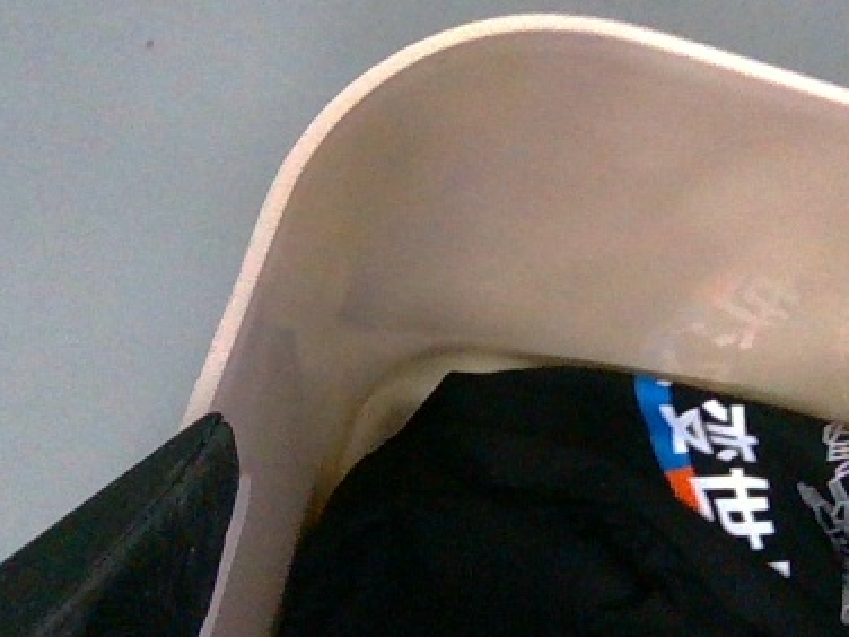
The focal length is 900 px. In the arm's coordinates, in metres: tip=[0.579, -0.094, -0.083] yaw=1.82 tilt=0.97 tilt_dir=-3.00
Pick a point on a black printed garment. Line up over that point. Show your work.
Black printed garment: at (515, 633)
Where the gripper would land: (432, 614)
Error right in the image: about 0.026 m
Error up in the image: about -0.006 m
Image right, in the arm's axes = (cos(yaw), sin(yaw)) = (cos(1.82), sin(1.82)) = (-0.247, 0.969)
Image up, in the arm's axes = (-sin(yaw), cos(yaw)) = (-0.969, -0.247)
Move = error right * image right + error up * image up = 0.026 * (-0.247, 0.969) + (-0.006) * (-0.969, -0.247) = (-0.001, 0.027) m
Goal = tip + move = (0.579, -0.094) + (-0.001, 0.027) = (0.578, -0.067) m
Length of the move = sqrt((-0.001)^2 + 0.027^2) = 0.027 m
Lined up before the move (within 0.02 m)? 0.027 >= 0.02, so no
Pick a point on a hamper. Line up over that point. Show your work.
Hamper: at (698, 204)
Where the gripper would land: (432, 614)
Error right in the image: about 0.043 m
Error up in the image: about 0.076 m
Image right, in the arm's axes = (cos(yaw), sin(yaw)) = (cos(1.82), sin(1.82)) = (-0.247, 0.969)
Image up, in the arm's axes = (-sin(yaw), cos(yaw)) = (-0.969, -0.247)
Move = error right * image right + error up * image up = 0.043 * (-0.247, 0.969) + 0.076 * (-0.969, -0.247) = (-0.084, 0.023) m
Goal = tip + move = (0.579, -0.094) + (-0.084, 0.023) = (0.495, -0.071) m
Length of the move = sqrt((-0.084)^2 + 0.023^2) = 0.087 m
Lined up before the move (within 0.02 m)? 0.087 >= 0.02, so no
